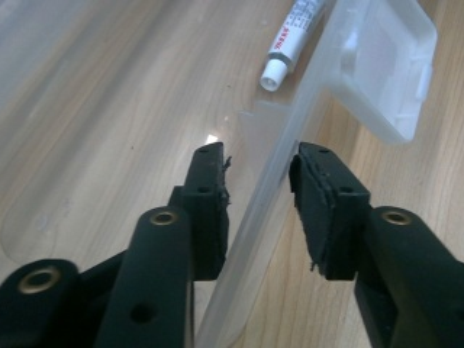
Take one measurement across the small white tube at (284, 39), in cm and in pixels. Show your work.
True span ≈ 1.9 cm
Opposite edges: (276, 35), (300, 48)
Span in pixels = sqrt((300 - 276)^2 + (48 - 35)^2) = 27 px
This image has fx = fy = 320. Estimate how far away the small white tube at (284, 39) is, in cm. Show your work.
Distance from the camera = focal length * true span / span in pixels = 320 * 1.9 / 27 = 22.5 cm
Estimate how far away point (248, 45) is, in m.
0.243
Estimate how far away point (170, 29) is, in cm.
26.4
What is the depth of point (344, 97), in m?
0.119
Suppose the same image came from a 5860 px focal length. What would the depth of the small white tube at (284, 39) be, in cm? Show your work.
Distance from the camera = focal length * true span / span in pixels = 5860 * 1.9 / 27 = 412.4 cm
